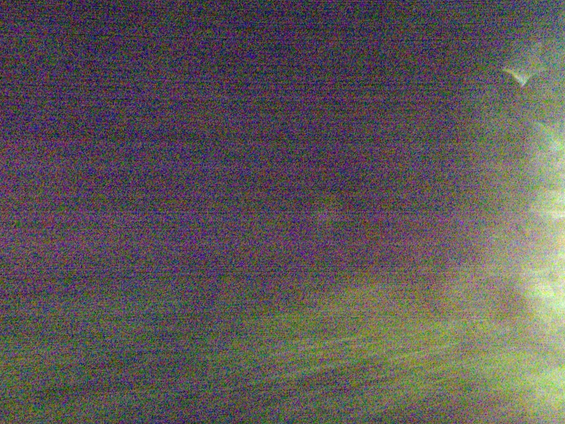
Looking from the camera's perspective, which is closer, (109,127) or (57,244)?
(57,244)

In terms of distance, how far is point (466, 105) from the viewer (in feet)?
30.2

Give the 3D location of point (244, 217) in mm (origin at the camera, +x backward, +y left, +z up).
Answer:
(-4720, 321, -46)

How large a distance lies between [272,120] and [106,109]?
2.21 meters

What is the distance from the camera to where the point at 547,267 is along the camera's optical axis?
6.88 meters

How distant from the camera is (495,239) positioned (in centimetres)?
681

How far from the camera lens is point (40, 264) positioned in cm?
370

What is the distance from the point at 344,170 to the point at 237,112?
1483 millimetres

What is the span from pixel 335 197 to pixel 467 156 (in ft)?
9.47

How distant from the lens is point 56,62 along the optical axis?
5541 millimetres

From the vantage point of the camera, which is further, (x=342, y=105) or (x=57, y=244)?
(x=342, y=105)

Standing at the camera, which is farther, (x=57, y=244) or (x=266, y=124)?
(x=266, y=124)

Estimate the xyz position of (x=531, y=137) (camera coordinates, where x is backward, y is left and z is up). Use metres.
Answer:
(-9.14, -4.66, 1.35)

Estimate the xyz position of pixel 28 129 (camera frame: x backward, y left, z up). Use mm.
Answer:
(-4424, 1955, 626)

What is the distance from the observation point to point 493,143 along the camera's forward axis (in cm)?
898

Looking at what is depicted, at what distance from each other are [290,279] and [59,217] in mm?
1827

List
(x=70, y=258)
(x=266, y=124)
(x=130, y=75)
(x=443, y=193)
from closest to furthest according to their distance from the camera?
(x=70, y=258)
(x=130, y=75)
(x=266, y=124)
(x=443, y=193)

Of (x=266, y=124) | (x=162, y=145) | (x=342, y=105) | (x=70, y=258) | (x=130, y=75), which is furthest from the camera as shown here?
(x=342, y=105)

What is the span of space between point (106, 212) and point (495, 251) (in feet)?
15.5

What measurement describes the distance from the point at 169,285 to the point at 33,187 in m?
1.13

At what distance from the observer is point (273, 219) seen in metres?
5.05

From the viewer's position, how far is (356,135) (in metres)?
7.51

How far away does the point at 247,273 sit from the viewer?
447cm
